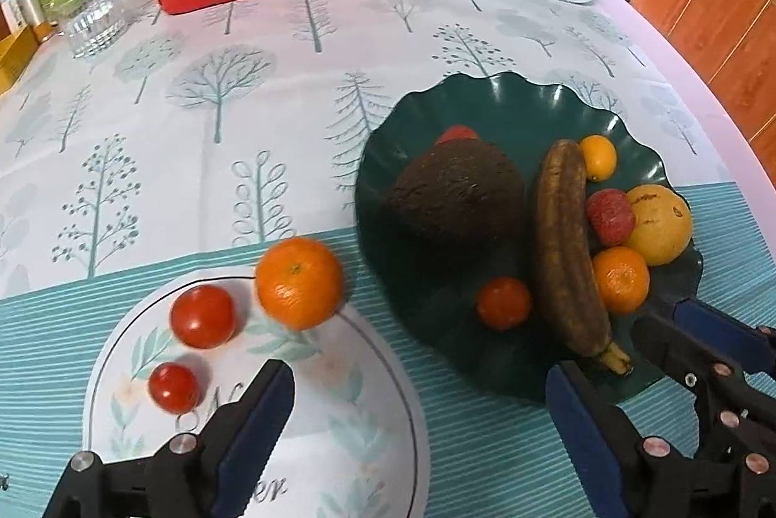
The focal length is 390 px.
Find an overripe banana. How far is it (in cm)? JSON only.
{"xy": [566, 254], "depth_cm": 19.1}
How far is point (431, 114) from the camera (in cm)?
24.8
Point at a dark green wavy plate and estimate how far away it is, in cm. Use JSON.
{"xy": [480, 102], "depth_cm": 26.2}
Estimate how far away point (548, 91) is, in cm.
27.1
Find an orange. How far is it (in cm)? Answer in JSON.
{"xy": [298, 283], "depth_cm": 17.3}
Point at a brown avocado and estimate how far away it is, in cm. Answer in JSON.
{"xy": [456, 197], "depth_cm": 18.2}
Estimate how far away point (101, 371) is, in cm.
16.7
